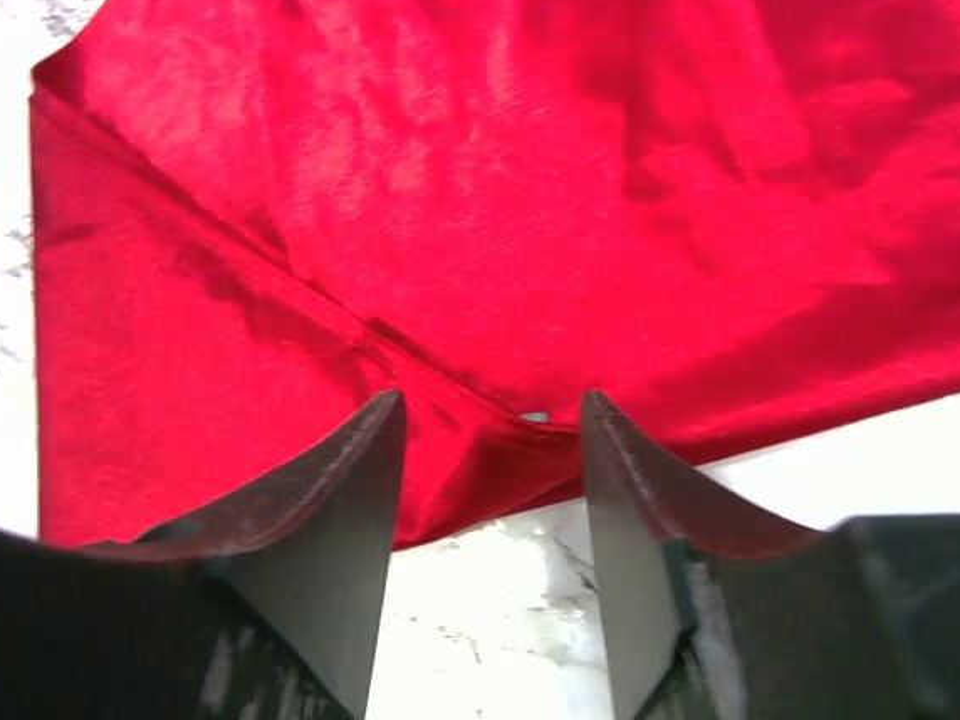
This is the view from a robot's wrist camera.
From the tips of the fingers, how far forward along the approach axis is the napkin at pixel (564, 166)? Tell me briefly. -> Still 8.1 centimeters.
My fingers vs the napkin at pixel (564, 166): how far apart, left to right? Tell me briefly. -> Best guess: 2.1 centimeters to the right.
